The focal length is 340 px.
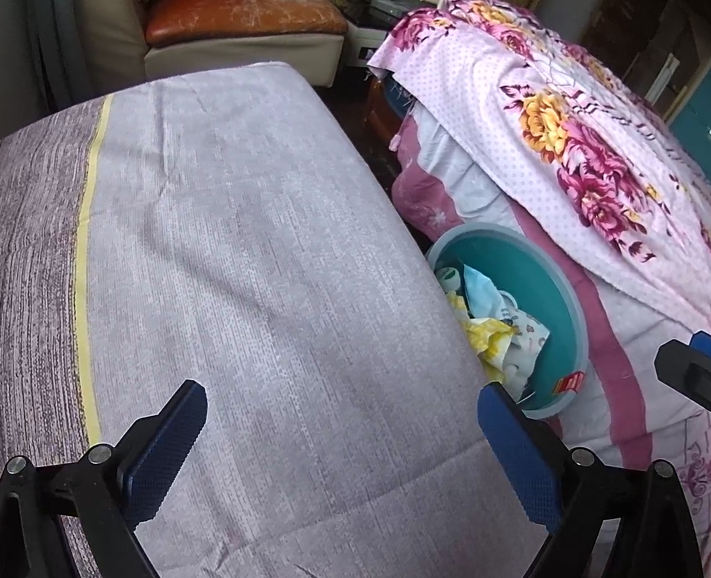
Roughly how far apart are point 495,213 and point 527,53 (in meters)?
0.344

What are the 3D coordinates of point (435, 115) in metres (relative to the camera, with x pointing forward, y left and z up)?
(0.546, -0.149, 0.315)

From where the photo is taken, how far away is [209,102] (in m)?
0.304

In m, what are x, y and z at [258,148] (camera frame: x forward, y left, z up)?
(0.282, 0.088, 0.129)

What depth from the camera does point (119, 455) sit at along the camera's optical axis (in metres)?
0.061

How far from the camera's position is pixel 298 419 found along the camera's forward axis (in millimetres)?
180

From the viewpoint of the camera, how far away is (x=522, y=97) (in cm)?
40.1

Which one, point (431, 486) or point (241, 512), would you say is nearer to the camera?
point (241, 512)

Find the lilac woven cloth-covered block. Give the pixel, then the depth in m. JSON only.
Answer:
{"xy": [239, 264], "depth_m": 0.219}

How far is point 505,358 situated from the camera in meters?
0.360

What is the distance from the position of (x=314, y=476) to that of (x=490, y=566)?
0.139 meters

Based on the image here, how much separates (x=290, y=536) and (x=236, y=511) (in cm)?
3.3

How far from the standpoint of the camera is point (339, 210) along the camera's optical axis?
263 mm

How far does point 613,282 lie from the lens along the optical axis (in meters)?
0.327

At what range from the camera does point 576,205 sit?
35.8 centimetres

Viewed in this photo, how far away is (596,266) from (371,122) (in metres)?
0.765

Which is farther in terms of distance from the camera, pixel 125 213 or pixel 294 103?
pixel 294 103

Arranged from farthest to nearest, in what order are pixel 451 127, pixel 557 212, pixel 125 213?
pixel 451 127
pixel 557 212
pixel 125 213
